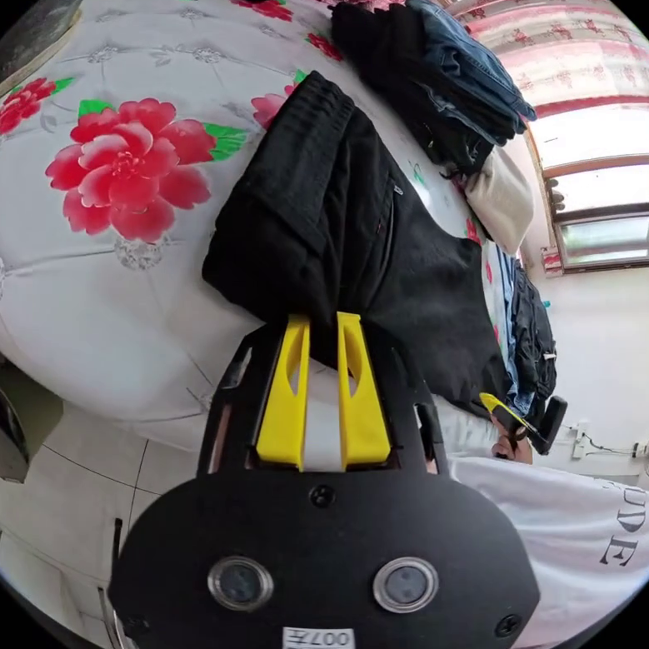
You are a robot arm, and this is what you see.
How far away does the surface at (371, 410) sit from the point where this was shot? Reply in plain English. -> The scene depth at the surface at (371, 410) is 2.9 inches.
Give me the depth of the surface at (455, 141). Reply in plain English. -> Along the camera's viewing axis, the surface at (455, 141) is 12.9 inches out.
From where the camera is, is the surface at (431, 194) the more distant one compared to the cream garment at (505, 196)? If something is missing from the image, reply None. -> No.
